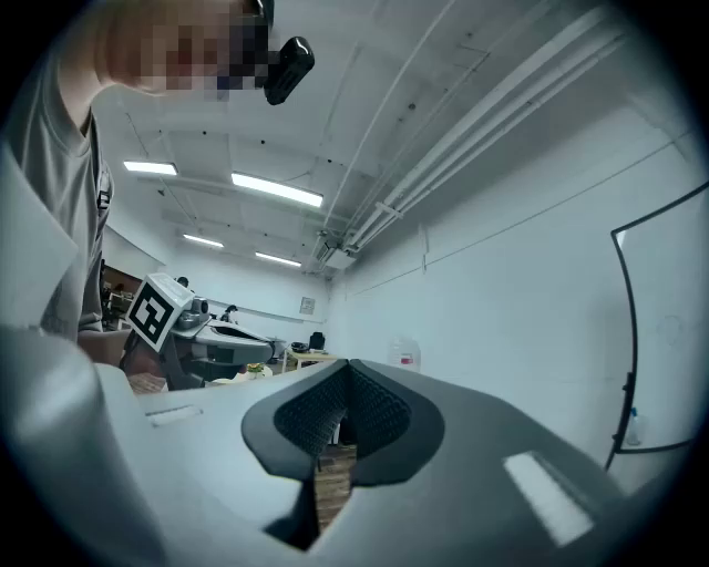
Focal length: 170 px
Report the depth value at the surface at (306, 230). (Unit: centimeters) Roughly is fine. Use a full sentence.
In camera coordinates, the surface at (306, 230) has a depth of 365 cm.
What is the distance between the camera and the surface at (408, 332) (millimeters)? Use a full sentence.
Along the camera's viewing axis, the surface at (408, 332) is 1827 mm out.
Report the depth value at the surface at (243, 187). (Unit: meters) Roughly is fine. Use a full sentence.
From where the picture was taken, the surface at (243, 187) is about 2.42 m away.
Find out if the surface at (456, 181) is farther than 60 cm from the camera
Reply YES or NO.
YES.
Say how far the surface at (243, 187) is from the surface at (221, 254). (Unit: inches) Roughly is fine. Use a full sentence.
The straight-line distance between the surface at (243, 187) and the surface at (221, 254) is 126 in.
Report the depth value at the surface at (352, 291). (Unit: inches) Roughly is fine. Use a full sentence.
The surface at (352, 291) appears at a camera distance of 151 in.
